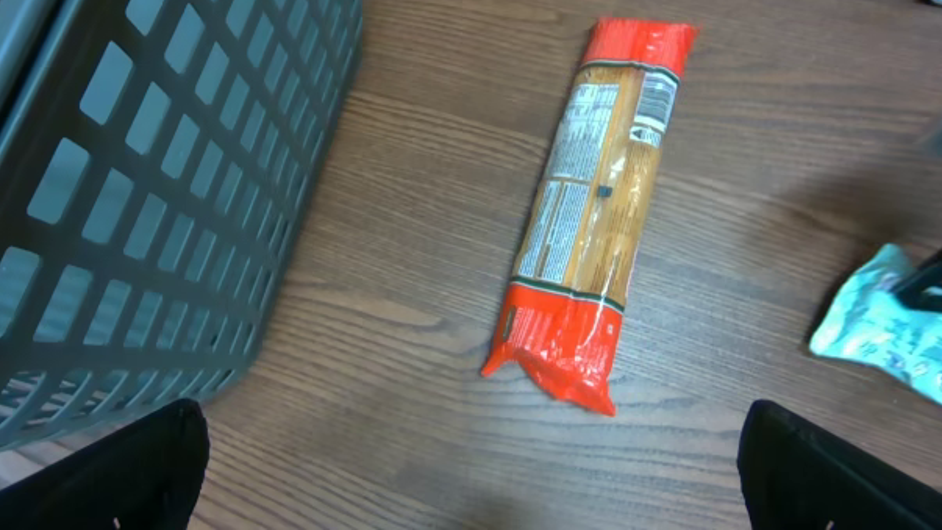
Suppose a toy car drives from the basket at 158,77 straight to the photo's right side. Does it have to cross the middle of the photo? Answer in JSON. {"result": "yes"}
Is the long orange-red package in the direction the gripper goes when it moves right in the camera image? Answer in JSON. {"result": "yes"}
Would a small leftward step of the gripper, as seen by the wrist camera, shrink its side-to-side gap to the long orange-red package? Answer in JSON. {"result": "no"}
